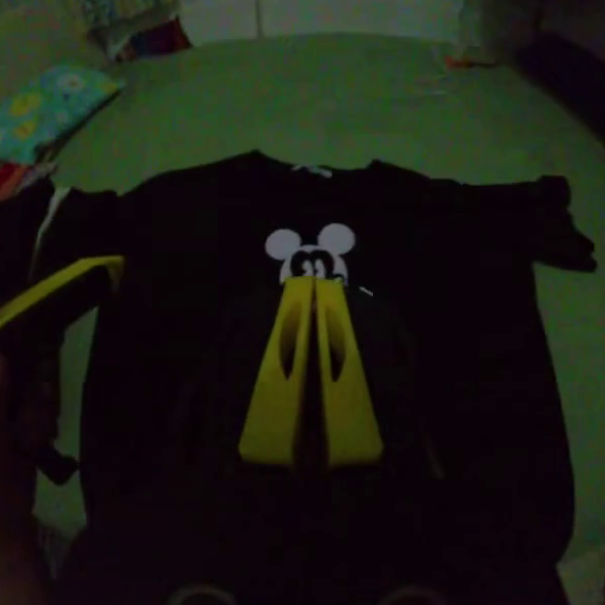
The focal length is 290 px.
Q: Along the viewing direction, how far away is the point at <521, 285>?
(1) 17 cm
(2) 32 cm
A: 2
Q: What depth does the camera see the point at <436, 166> at?
(1) 45 cm
(2) 71 cm
A: 1
Q: Please report the distance between the lens and the point at <207, 273>.
(1) 38 cm
(2) 73 cm
A: 1
Q: Give me the range from the camera to the point at <188, 260>.
(1) 12 cm
(2) 39 cm
(3) 21 cm
(4) 73 cm
A: 2
Q: Looking at this photo, what's the depth of the point at <399, 211>?
(1) 39 cm
(2) 10 cm
(3) 5 cm
(4) 19 cm
A: 1
Q: Please give distance of the point at <188, 260> from the point at <399, 211>.
(1) 68 cm
(2) 31 cm
A: 2
Q: Distance from the point at <485, 172> to the point at <521, 285>?
(1) 18 cm
(2) 26 cm
A: 2
